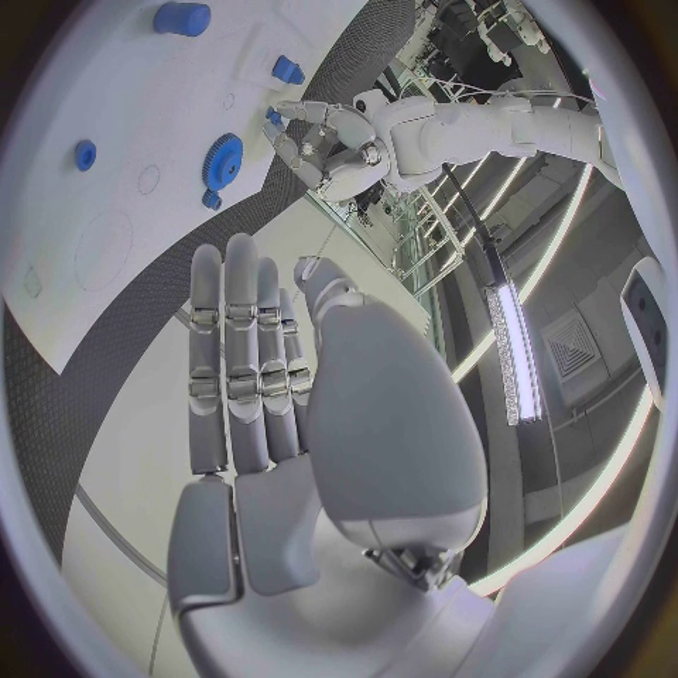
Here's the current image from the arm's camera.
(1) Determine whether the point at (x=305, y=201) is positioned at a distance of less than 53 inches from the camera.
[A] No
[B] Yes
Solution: B
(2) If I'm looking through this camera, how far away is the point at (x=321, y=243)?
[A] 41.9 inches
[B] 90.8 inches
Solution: A
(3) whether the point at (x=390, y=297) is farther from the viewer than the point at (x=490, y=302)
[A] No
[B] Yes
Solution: B
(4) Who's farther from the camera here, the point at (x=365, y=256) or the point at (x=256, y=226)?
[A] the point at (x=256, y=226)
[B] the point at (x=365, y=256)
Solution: B
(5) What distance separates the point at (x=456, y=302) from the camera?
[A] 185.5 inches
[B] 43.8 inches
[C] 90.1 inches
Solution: C
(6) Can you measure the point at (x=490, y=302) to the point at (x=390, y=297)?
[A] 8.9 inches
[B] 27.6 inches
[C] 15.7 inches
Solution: B
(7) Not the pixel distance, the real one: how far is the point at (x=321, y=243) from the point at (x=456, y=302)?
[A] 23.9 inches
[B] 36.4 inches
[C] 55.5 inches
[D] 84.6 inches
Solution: D
